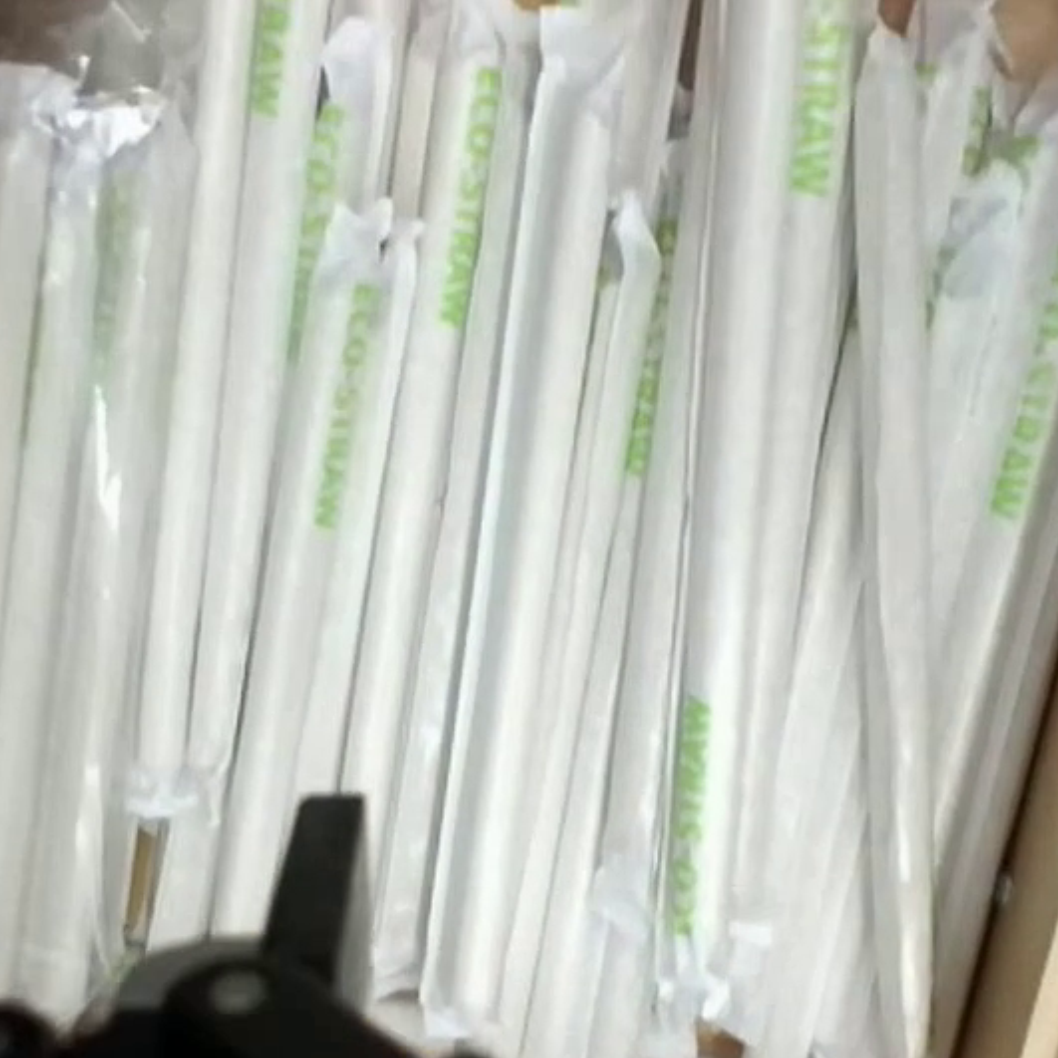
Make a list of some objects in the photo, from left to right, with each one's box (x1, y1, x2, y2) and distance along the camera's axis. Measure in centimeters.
white paper-wrapped straw: [22, 116, 193, 1024]; 36.7 cm
white paper-wrapped straw: [213, 203, 391, 936]; 32.8 cm
white paper-wrapped straw: [295, 221, 422, 797]; 33.9 cm
white paper-wrapped straw: [373, 12, 538, 996]; 36.6 cm
white paper-wrapped straw: [422, 8, 620, 1044]; 33.2 cm
white paper-wrapped straw: [855, 30, 942, 1052]; 31.9 cm

